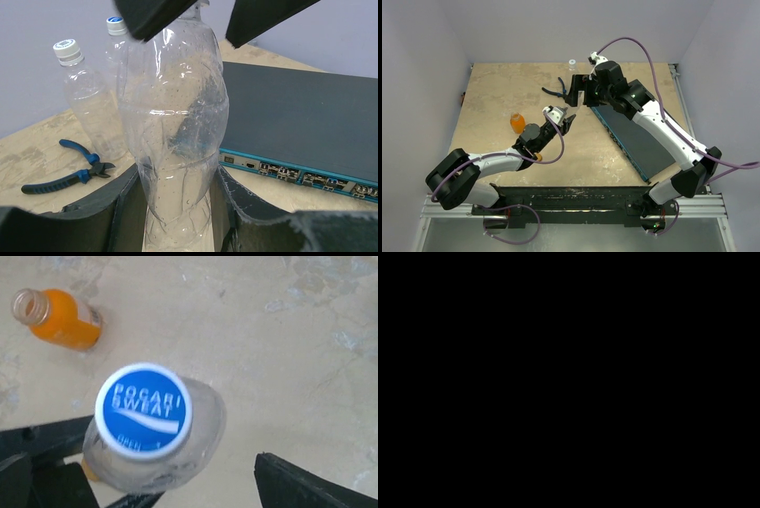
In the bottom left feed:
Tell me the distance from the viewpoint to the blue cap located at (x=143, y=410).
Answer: Roughly 11.5 centimeters.
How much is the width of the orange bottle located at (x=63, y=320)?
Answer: Roughly 6.1 centimeters.
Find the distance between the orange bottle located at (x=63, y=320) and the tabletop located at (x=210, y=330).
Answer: Roughly 16.9 centimeters.
